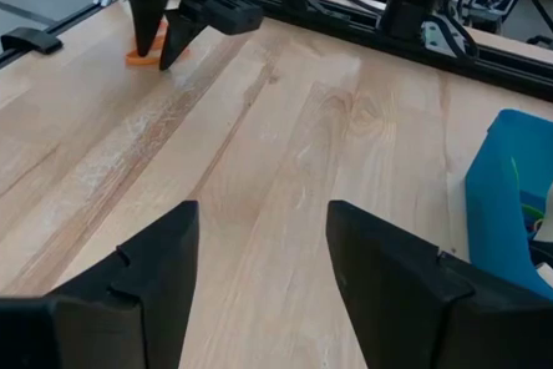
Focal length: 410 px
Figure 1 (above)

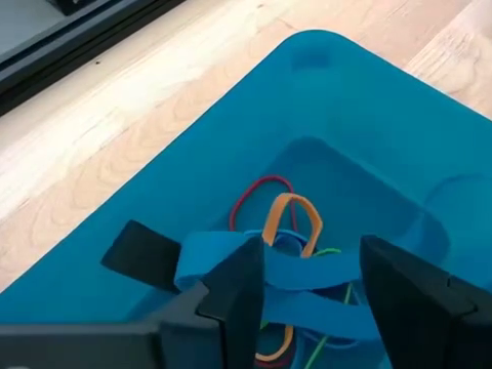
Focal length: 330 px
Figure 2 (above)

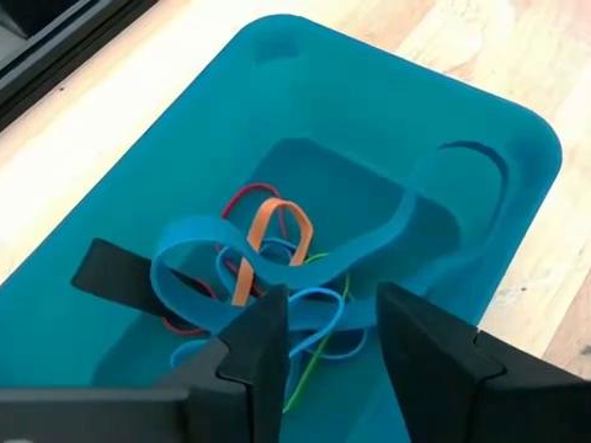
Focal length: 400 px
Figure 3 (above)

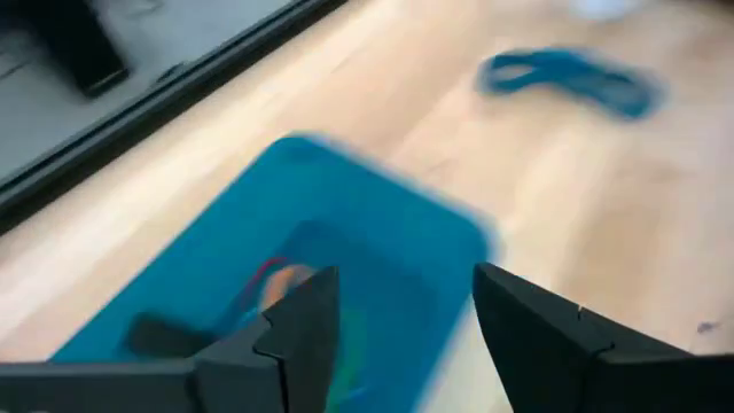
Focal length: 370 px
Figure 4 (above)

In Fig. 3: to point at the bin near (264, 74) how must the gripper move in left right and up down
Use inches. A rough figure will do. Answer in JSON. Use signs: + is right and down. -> {"right_in": -1, "down_in": -2}
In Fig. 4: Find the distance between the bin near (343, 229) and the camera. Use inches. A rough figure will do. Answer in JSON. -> {"value_in": 9}
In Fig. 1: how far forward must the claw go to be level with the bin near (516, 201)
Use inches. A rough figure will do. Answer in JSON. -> {"value_in": 5}
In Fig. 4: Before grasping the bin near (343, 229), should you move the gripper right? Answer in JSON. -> {"value": false}
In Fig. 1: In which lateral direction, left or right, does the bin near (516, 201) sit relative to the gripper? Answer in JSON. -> {"value": "right"}
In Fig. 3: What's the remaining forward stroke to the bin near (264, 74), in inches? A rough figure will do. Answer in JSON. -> {"value_in": 4}
